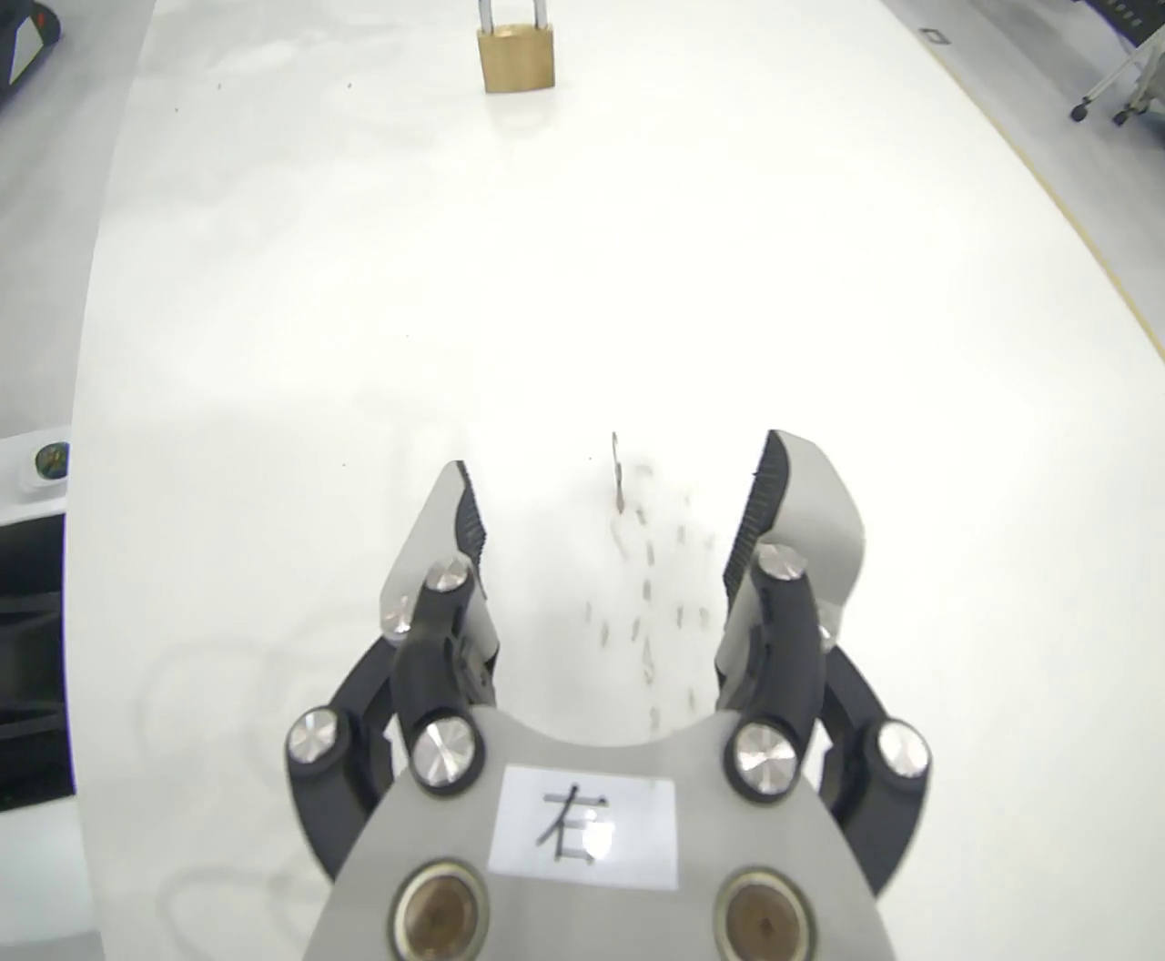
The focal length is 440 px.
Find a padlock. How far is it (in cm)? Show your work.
Pixel: (519, 61)
Opposite edges: (477, 47), (553, 44)
Apparent size = √((553 − 477)² + (47 − 44)²) = 76 px
Actual size ≈ 4.4 cm
Distance = focal length × actual size ÷ apparent size = 440 × 4.4 ÷ 76 = 25.5 cm
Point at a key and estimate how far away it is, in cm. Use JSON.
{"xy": [616, 471], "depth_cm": 18.4}
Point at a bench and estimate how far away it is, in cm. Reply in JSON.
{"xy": [273, 273], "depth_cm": 21.7}
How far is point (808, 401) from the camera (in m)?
0.199
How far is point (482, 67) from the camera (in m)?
0.256
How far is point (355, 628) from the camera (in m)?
0.162
